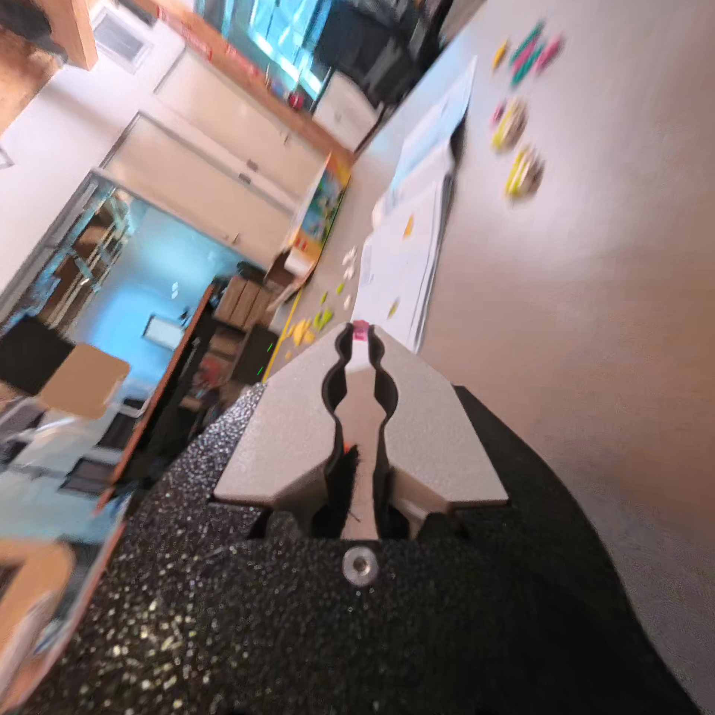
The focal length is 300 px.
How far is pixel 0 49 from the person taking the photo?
9.413 ft

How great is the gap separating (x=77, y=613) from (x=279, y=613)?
2061 millimetres

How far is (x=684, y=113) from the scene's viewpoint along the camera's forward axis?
140mm

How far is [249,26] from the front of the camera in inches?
164.32

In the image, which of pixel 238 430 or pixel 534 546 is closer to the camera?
pixel 534 546

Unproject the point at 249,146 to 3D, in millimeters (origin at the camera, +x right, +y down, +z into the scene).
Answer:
(-1529, -2992, 4255)

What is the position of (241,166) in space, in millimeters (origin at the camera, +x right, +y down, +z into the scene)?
(-1585, -2621, 4112)

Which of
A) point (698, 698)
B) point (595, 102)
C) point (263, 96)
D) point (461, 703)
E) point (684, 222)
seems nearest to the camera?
point (461, 703)

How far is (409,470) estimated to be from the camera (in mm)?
69

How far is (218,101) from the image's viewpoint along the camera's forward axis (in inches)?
160.40

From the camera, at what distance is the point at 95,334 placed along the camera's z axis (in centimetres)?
321.2

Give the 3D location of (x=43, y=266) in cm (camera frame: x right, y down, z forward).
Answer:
(-317.5, -91.7, 303.2)

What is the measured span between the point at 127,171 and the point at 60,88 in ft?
2.884

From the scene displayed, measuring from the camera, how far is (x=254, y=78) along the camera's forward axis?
2904 mm

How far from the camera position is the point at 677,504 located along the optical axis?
0.095 m

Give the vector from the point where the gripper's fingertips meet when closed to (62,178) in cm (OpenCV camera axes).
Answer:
(-305.5, -184.3, 295.6)

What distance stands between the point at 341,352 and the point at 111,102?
5165 millimetres

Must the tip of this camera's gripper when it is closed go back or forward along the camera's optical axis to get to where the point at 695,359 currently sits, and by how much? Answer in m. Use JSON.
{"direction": "back", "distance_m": 0.048}

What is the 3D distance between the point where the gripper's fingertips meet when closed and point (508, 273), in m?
0.110

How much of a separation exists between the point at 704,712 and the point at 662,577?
0.028 m

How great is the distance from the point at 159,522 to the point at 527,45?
0.430m

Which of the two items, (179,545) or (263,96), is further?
(263,96)

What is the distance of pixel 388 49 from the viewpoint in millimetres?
1620

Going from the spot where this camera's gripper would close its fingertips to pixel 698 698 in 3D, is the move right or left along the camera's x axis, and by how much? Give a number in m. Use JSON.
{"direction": "right", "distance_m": 0.089}

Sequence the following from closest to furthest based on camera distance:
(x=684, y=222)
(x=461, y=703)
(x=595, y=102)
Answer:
1. (x=461, y=703)
2. (x=684, y=222)
3. (x=595, y=102)

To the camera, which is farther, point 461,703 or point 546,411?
point 546,411

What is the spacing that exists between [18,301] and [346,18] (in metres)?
3.741
